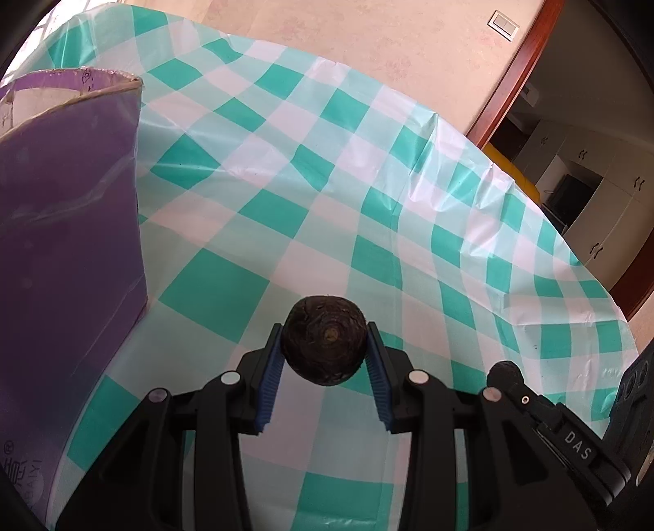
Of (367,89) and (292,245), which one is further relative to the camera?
(367,89)

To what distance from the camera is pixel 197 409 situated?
0.066m

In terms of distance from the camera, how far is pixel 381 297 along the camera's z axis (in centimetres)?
21.7

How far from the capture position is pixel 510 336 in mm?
282

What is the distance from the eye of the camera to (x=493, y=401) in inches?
2.38

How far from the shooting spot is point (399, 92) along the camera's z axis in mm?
306

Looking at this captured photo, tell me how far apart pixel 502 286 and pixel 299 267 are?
1.134 ft

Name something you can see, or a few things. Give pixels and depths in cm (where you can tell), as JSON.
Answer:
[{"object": "dark round fruit", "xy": [325, 339], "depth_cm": 10.6}, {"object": "checkered tablecloth", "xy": [368, 184], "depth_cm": 33.8}, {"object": "purple box", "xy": [70, 196]}]

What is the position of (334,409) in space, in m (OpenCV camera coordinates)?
(0.005, 0.081, 0.130)

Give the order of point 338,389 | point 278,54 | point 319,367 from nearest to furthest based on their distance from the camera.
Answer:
point 319,367
point 338,389
point 278,54

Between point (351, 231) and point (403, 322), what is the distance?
118 mm

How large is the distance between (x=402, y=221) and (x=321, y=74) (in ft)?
0.842

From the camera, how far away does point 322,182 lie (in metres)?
0.314

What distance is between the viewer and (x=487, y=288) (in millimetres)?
336

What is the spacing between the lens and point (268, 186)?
264 mm

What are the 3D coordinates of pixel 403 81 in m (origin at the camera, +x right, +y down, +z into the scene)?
(0.223, -0.538, 0.554)

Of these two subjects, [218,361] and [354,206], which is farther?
[354,206]

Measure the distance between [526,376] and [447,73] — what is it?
75.3cm
